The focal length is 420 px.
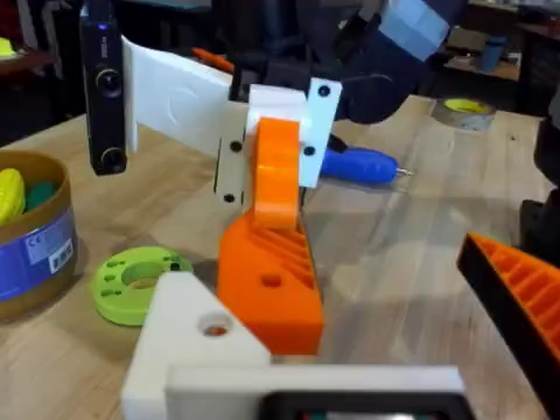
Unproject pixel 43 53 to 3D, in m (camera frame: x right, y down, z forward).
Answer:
(-0.821, -0.545, 1.458)

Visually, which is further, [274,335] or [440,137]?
[440,137]

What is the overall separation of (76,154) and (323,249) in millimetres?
394

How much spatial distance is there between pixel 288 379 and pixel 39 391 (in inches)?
10.74

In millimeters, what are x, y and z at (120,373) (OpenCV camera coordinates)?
(-120, 123, 315)

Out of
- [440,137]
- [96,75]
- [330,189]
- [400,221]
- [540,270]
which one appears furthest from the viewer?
[440,137]

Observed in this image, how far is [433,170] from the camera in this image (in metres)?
0.63

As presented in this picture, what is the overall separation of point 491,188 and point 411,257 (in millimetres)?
223

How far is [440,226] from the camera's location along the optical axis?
509 mm

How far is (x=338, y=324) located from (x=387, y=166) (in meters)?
0.26

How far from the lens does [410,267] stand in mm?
443

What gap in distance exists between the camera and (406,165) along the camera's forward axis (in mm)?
643

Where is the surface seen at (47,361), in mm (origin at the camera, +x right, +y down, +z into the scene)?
(-179, 116, 320)

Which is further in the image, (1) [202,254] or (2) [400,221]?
(2) [400,221]

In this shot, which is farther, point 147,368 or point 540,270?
point 540,270

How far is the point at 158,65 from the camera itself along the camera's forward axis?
0.957 feet

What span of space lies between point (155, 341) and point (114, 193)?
1.448 ft

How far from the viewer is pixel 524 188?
0.60 metres

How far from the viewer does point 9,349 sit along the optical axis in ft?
1.07

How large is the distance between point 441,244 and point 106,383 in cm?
36.4

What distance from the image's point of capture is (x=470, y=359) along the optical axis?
1.146 feet

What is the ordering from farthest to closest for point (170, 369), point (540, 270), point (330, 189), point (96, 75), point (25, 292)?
point (330, 189) > point (25, 292) > point (96, 75) > point (540, 270) > point (170, 369)

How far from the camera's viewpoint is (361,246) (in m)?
0.47
